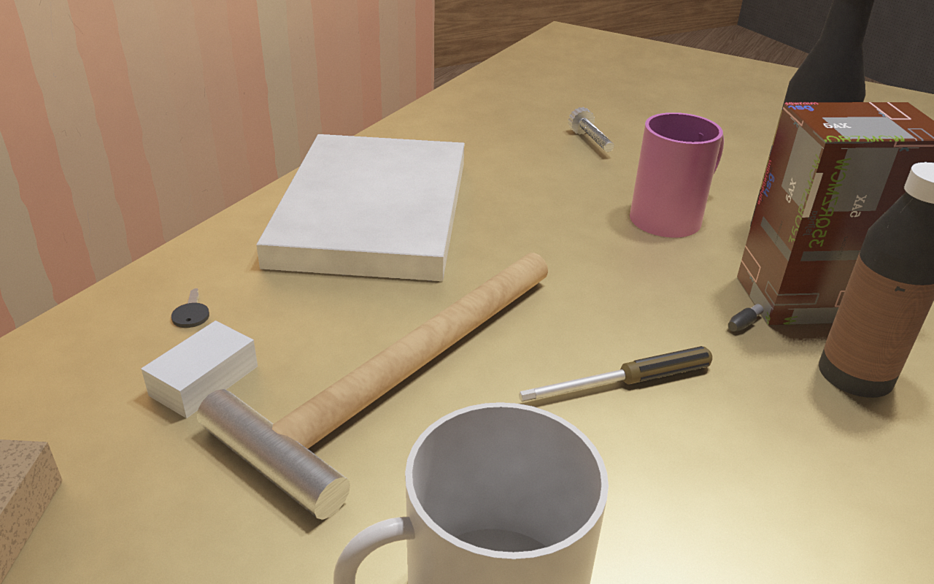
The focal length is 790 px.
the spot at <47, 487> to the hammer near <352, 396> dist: 18.0 centimeters
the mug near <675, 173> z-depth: 68.3 centimeters
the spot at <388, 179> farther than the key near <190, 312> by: 14.0 centimeters
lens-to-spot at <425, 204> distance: 70.3 centimeters
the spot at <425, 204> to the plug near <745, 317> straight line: 28.6 centimeters
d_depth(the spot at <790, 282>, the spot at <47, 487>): 14.0 centimeters
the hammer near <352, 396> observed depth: 50.3 centimeters
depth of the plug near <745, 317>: 60.2 centimeters
